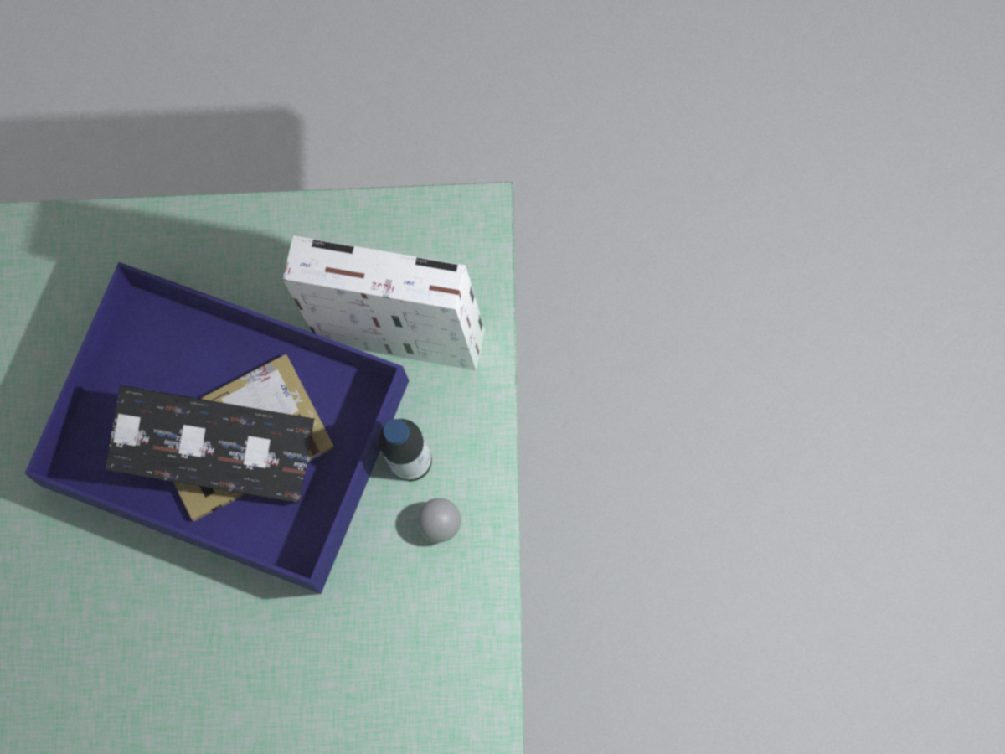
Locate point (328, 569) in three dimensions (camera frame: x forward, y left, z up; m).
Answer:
(3.161, 0.221, -0.244)

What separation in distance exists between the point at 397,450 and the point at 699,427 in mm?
916

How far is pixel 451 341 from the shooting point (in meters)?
3.104

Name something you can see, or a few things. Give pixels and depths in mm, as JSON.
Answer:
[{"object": "box", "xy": [209, 444], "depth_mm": 3164}, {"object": "bottle", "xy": [405, 449], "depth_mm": 3069}]

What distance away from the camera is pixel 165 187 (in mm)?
4040

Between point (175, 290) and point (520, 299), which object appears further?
point (520, 299)

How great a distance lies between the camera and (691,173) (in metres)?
3.978

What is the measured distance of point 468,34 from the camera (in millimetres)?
4067

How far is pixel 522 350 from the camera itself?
3926 mm

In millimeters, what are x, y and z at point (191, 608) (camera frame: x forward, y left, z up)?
(3179, 397, -296)

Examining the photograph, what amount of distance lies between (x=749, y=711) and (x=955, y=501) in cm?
45.3

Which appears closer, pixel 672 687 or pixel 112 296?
pixel 112 296

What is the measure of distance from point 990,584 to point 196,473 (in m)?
1.300

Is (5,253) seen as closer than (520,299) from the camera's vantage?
Yes

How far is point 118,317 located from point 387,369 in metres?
0.375

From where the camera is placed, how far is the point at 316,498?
3.199 meters

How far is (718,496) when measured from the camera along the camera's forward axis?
384.3 centimetres

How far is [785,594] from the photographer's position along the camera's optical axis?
3.798 m
